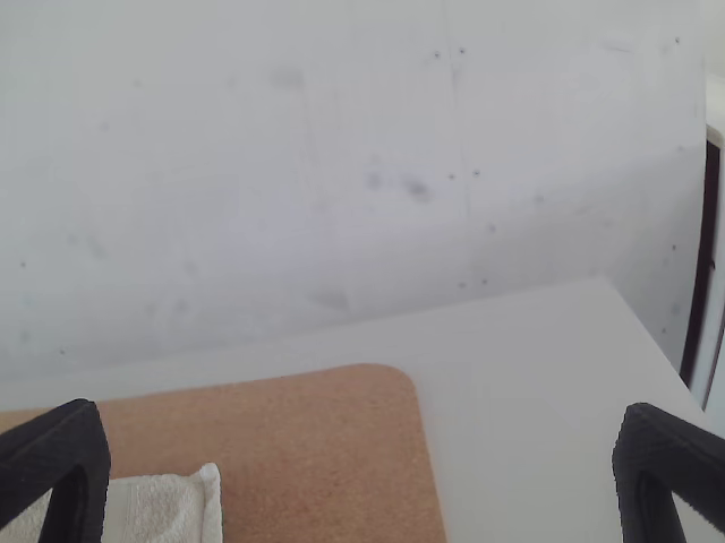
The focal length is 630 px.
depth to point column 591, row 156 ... 77 cm.
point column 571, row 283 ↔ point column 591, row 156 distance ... 33 cm.
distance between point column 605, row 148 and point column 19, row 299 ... 88 cm.
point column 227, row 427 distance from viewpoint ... 41 cm.
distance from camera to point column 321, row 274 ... 83 cm.
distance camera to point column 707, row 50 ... 69 cm.
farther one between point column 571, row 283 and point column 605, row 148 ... Point column 605, row 148.
